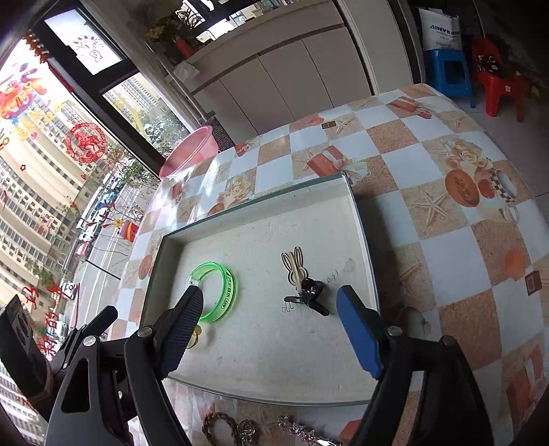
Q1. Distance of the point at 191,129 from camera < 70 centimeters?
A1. No.

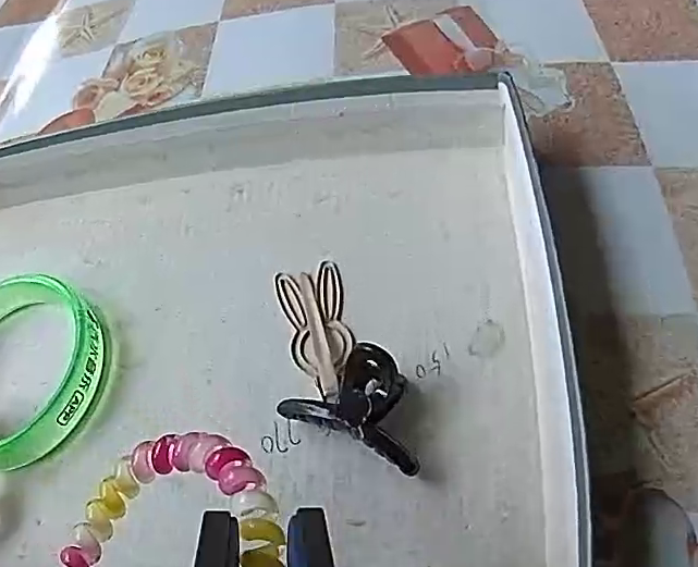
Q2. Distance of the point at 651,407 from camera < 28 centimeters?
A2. Yes.

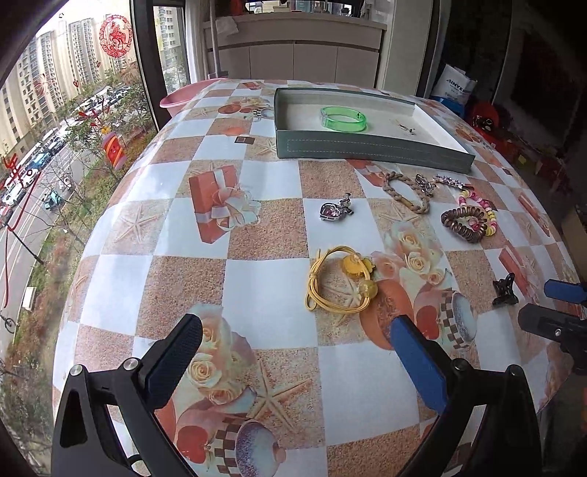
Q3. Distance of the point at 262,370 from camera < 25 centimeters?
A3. Yes.

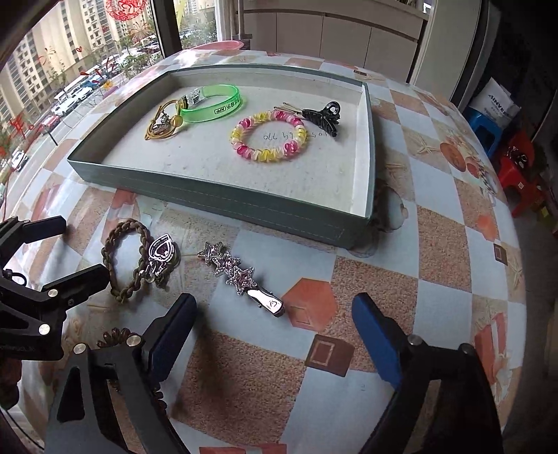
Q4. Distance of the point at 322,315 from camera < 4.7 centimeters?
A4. No.

